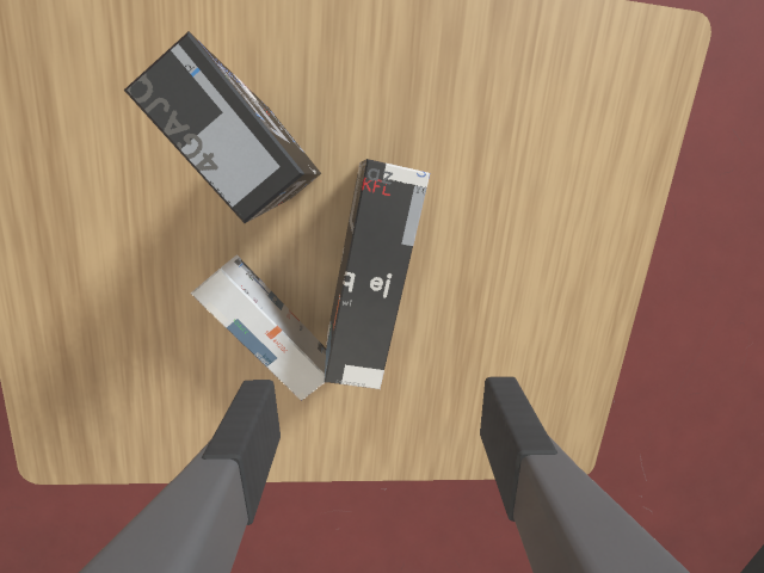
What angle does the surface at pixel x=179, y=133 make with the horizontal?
0°
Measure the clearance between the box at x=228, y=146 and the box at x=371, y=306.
1.9cm
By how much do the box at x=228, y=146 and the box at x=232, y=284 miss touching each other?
4.5cm
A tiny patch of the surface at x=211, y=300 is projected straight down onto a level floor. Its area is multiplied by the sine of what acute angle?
90°
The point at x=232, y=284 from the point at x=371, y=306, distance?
7.1cm
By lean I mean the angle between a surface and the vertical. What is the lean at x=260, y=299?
1°
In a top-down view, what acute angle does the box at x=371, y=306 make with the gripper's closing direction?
77°
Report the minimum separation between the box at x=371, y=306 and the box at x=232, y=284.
0.6cm
